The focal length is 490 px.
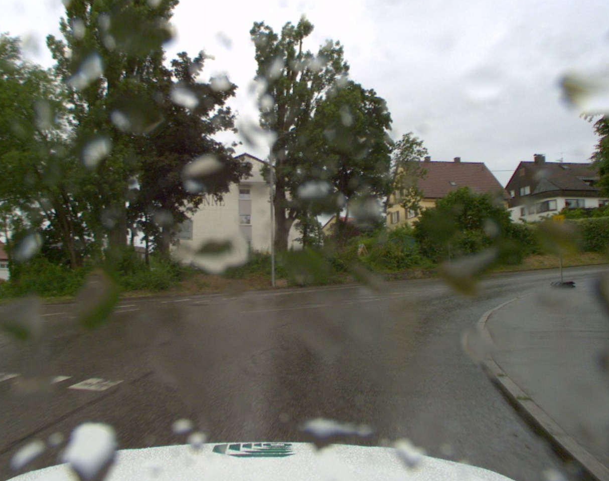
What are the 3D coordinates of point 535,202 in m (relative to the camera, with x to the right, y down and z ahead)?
(28.24, -4.60, 65.62)

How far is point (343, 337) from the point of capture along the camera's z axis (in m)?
9.44

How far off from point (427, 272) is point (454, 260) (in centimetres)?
370

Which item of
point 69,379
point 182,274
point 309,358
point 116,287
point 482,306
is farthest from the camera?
point 182,274

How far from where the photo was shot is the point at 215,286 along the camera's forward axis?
78.9 feet

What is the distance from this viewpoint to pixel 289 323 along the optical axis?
11.2 metres

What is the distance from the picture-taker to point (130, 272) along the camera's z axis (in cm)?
2243

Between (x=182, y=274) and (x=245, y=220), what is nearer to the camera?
(x=182, y=274)

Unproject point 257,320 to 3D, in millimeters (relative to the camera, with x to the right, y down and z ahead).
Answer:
(-1264, 1977, 11951)

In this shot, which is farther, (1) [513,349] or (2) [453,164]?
(2) [453,164]

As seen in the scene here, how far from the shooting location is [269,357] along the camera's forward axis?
7.35 metres

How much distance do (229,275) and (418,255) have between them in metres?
15.6

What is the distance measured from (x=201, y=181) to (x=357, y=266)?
11781 millimetres

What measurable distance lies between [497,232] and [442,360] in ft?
110

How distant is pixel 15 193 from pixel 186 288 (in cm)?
897

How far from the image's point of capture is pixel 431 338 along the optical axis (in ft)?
31.1

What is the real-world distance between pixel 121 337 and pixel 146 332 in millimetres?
697

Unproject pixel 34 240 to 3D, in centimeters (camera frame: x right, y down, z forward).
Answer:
(-1943, 0, 3262)

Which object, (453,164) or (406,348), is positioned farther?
(453,164)

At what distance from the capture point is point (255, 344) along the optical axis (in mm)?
8495

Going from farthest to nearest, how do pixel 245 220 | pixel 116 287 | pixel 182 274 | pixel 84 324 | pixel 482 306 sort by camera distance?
pixel 245 220, pixel 182 274, pixel 116 287, pixel 482 306, pixel 84 324

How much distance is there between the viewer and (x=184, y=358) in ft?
23.8

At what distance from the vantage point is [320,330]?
10405 millimetres
